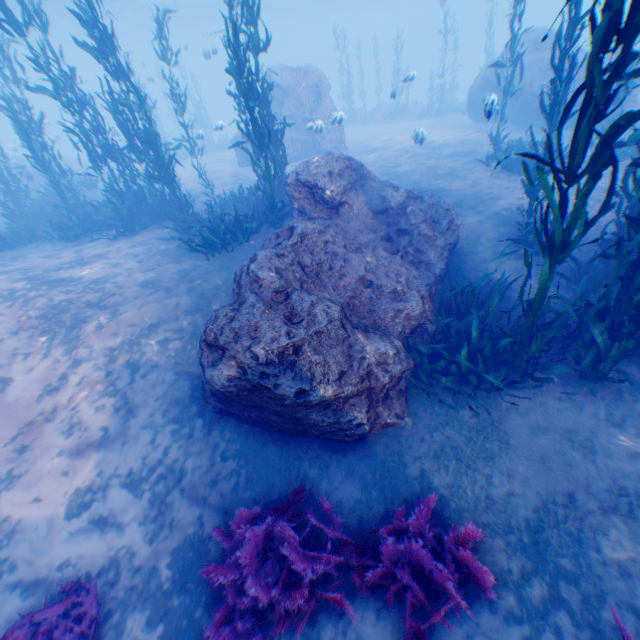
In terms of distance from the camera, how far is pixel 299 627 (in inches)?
140

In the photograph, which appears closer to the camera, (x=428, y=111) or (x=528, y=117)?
(x=528, y=117)

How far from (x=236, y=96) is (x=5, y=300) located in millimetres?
8270

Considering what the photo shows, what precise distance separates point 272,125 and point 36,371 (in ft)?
28.7

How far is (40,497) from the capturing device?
4988 mm

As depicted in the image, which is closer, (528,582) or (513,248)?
(528,582)

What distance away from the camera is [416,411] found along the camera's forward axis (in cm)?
530

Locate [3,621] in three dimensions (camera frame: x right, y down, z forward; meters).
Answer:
(-4.16, 3.96, 4.20)

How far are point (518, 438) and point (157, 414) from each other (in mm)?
5899

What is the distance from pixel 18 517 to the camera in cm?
484

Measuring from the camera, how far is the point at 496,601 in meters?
3.34

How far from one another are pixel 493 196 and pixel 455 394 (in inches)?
253

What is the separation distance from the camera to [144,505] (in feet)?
16.4

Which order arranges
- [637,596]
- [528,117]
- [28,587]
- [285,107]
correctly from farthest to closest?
[285,107]
[528,117]
[28,587]
[637,596]

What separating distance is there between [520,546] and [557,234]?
357 cm

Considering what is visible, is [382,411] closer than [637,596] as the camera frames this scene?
No

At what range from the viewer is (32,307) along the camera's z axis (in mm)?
7203

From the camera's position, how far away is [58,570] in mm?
4535

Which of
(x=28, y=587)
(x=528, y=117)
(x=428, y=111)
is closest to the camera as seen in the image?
(x=28, y=587)

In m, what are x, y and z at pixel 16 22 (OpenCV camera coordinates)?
(-7.73, -7.58, 8.15)

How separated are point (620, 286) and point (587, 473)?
2.42 metres

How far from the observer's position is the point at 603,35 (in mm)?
2736

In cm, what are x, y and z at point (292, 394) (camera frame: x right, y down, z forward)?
(-38, 103, 443)
